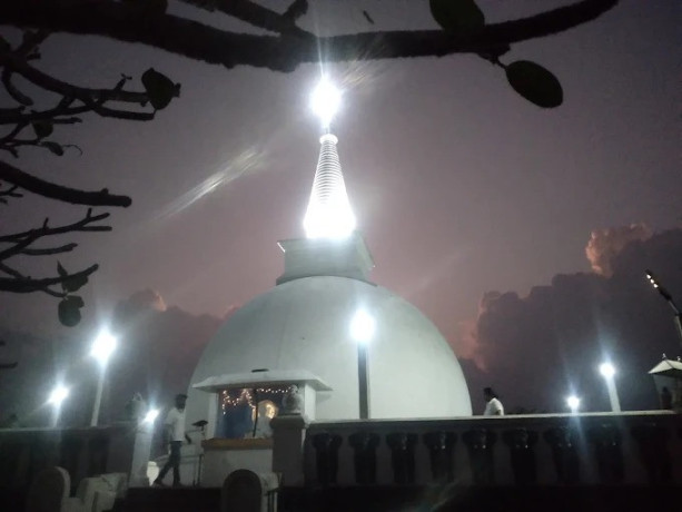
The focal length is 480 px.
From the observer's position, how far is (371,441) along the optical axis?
8.82m

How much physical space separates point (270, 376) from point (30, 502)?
7.64 metres

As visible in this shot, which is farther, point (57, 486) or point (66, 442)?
point (66, 442)

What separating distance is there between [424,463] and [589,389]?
32436 millimetres

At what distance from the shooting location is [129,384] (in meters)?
41.3

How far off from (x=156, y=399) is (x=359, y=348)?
32242mm

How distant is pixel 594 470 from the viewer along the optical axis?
7738 millimetres

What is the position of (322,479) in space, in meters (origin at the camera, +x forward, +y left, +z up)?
(8.89, 0.35, -4.11)

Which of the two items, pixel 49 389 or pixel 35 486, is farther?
pixel 49 389

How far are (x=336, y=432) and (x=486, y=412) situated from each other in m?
4.55

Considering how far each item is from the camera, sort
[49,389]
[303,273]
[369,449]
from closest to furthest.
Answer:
[369,449]
[303,273]
[49,389]

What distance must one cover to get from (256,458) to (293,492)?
5442 mm

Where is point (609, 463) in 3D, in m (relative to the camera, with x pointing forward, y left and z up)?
(7.63, -4.24, -3.28)

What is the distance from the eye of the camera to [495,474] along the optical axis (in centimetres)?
826

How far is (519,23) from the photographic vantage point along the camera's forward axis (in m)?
1.48

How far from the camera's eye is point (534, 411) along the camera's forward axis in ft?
45.9

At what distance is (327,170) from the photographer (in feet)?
80.6

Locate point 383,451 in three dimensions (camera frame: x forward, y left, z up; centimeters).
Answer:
(913, -80, -370)

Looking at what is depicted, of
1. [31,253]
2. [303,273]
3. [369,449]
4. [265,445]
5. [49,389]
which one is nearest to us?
[31,253]

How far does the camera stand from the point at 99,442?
922cm

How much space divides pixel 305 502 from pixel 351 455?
1895mm

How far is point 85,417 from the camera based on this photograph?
107ft

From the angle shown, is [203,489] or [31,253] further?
[203,489]
